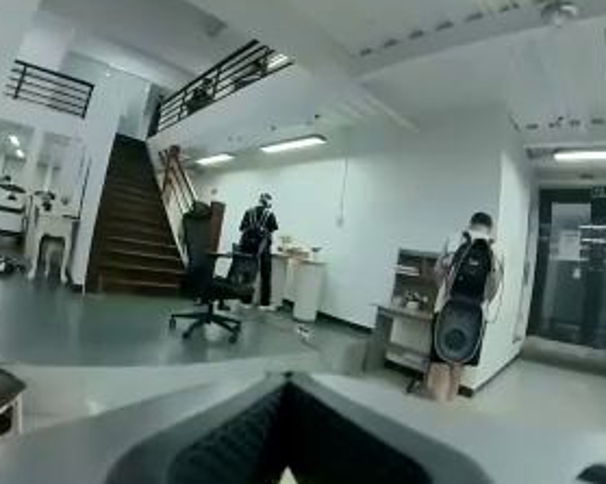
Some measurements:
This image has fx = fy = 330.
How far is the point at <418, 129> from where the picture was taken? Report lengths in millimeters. approximately 3457 mm
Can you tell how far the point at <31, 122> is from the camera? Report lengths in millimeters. approximately 4398 mm
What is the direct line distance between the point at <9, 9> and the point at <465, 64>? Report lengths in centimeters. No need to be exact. approximately 307 cm
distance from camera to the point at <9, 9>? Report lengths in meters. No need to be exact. approximately 0.96 m
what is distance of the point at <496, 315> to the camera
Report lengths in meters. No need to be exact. approximately 2.99 m
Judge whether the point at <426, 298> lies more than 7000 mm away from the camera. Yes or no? no
